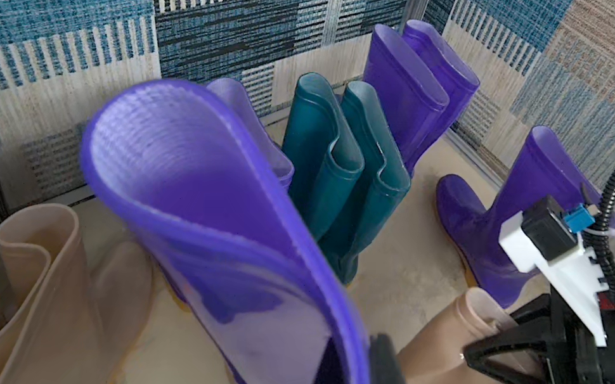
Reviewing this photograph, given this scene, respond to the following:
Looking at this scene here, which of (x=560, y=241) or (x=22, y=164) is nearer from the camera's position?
(x=560, y=241)

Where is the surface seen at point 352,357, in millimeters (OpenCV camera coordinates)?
(9, 27, 81)

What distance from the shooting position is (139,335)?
62.3 centimetres

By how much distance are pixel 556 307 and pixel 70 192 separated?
701 mm

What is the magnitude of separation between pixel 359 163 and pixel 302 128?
11.6 cm

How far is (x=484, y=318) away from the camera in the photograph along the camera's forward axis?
0.372 meters

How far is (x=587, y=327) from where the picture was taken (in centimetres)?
28.6

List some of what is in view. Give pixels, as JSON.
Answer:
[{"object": "tall purple rain boot", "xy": [207, 194]}]

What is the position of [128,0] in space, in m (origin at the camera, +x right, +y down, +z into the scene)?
(-0.232, -0.239, 0.566)

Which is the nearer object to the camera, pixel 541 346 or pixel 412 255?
pixel 541 346

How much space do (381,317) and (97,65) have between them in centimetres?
52.6

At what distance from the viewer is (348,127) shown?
500mm

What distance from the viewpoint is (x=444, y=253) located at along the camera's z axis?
742 mm

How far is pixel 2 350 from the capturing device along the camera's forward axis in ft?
1.137

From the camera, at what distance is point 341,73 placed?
0.950 m

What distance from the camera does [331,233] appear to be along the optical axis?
1.970 ft

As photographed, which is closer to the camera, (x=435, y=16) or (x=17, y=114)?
(x=17, y=114)

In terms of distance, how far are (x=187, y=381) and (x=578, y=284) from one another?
480 mm
